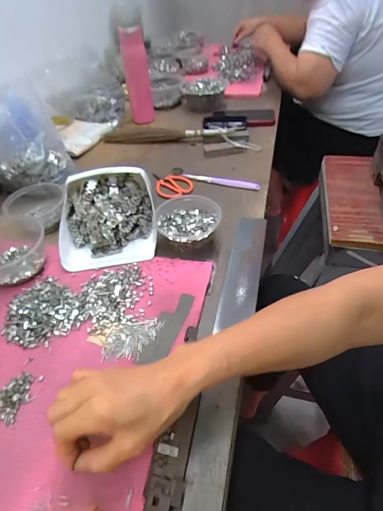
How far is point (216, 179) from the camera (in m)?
0.639
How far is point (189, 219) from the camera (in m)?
0.495
